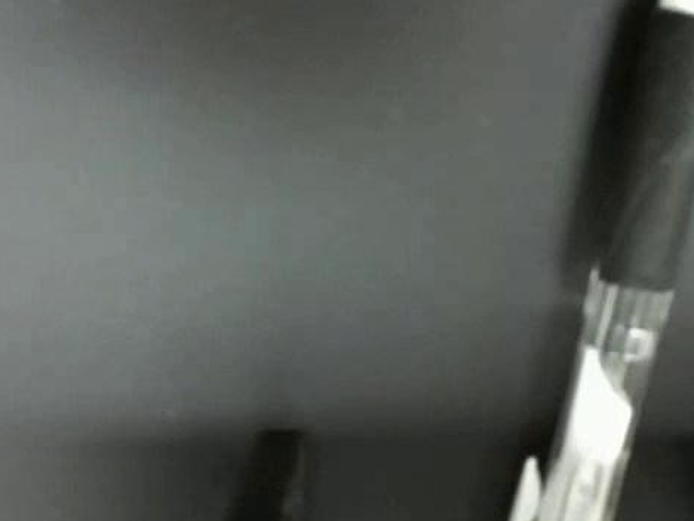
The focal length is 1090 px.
What's the depth to pixel (114, 290)? A rough figure will do.
=> 150 mm
camera to pixel (57, 432) distance pls
A rough figure will do.
=> 155 mm
Report the point-to-point distance between pixel (57, 432) and pixel (114, 290). A rough figure will do.
=> 24 mm
Looking at this photo, what's the depth of pixel (430, 152)? A rough figure will do.
=> 146 mm
